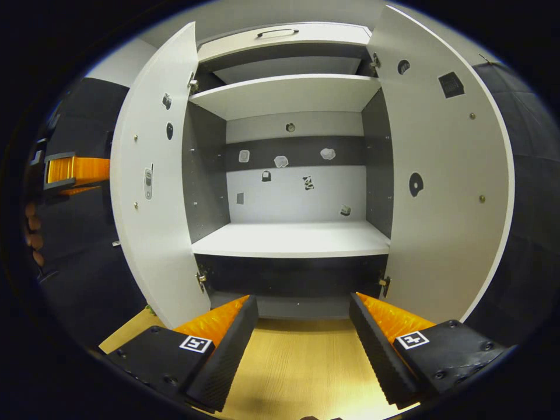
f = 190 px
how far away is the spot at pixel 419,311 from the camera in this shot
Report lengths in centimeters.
From the viewpoint of this photo, the spot at pixel 419,311 is 19.2 centimeters away.

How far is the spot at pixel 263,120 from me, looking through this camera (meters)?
The spot at pixel 263,120 is at a depth of 0.637 meters.

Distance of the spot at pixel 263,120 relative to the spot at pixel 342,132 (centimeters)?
The 3D distance between the spot at pixel 342,132 and the spot at pixel 263,120 comes to 29.9 centimeters.

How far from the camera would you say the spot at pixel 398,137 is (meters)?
In camera coordinates, the spot at pixel 398,137 has a depth of 0.278 meters.

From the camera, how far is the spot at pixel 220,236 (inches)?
From the lens, the spot at pixel 220,236 is about 21.0 inches away.

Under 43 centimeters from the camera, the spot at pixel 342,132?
no

